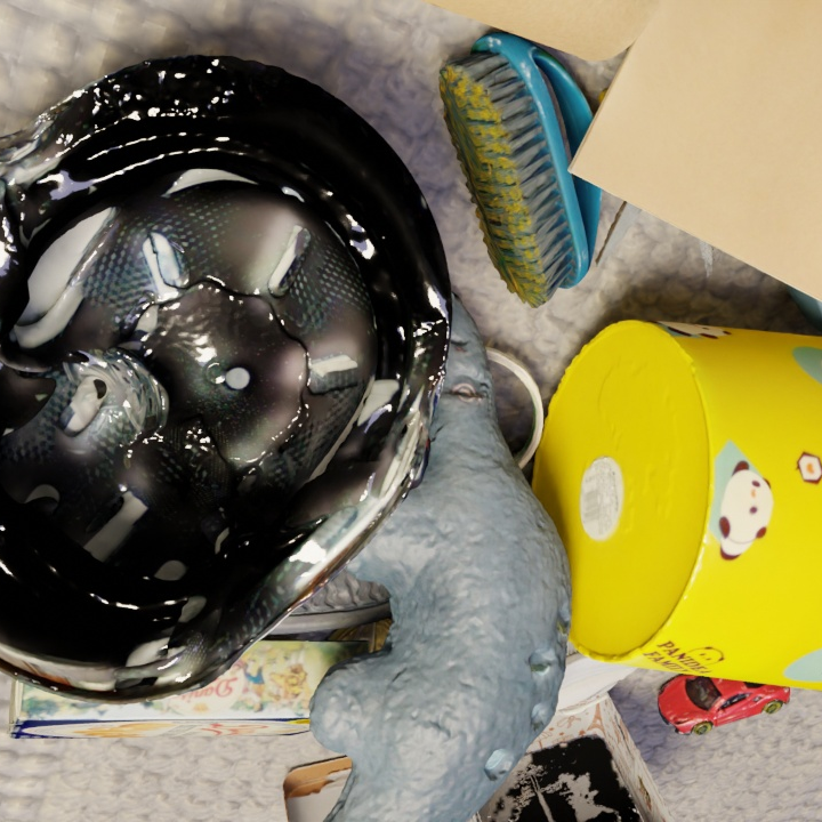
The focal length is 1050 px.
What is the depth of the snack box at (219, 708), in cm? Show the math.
Endpoints: (12, 687), (322, 678)
Physical size ≈ 18.3 cm
Apparent size = √((322 - 12)² + (687 - 678)²) = 310 px
Depth = focal length · physical size / apparent size = 1050 · 18.3 / 310 = 62.0 cm
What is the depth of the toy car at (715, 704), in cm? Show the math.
Endpoints: (658, 691), (787, 703)
Physical size ≈ 10.4 cm
Apparent size = √((787 - 658)² + (703 - 691)²) = 130 px
Depth = focal length · physical size / apparent size = 1050 · 10.4 / 130 = 84.0 cm
